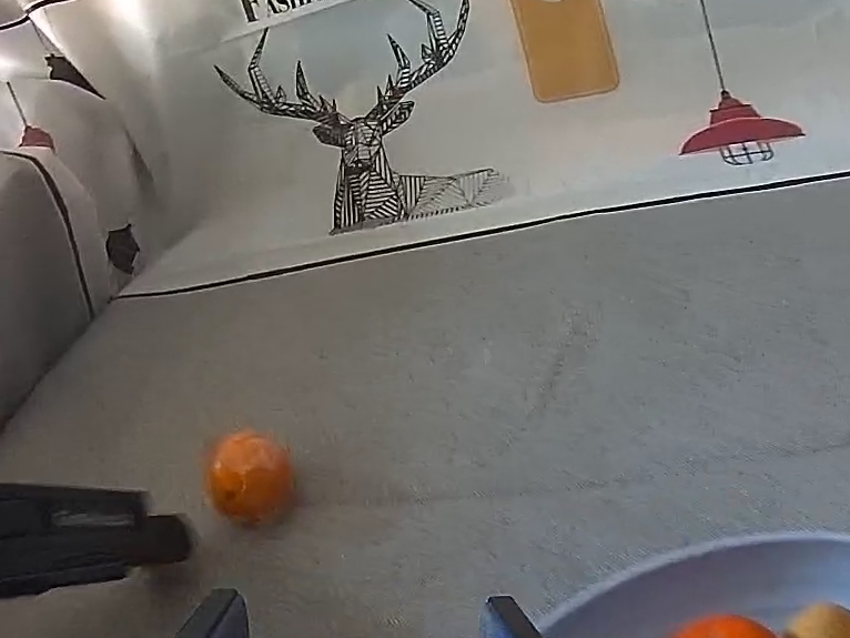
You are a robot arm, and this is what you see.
**If an editor dragged the two together until they overlapped, respecting occlusion by depth, which of the small yellow fruit at (828, 636) or the loose tangerine at (249, 476) would stay fully visible?
[1] the loose tangerine
[2] the small yellow fruit**
2

**Suppose the loose tangerine at (249, 476) and a cup placed at the exact middle of the image trade positions. Which way does the cup travel, left or right?
[1] left
[2] right**
1

**To touch the small yellow fruit at (828, 636) and then the loose tangerine at (249, 476), should the gripper travel to the right or left?
[1] right
[2] left**
2

**To get the small yellow fruit at (828, 636) out of the picture by the shortest sideways route, do I slide it left or right?
[1] left
[2] right**
2

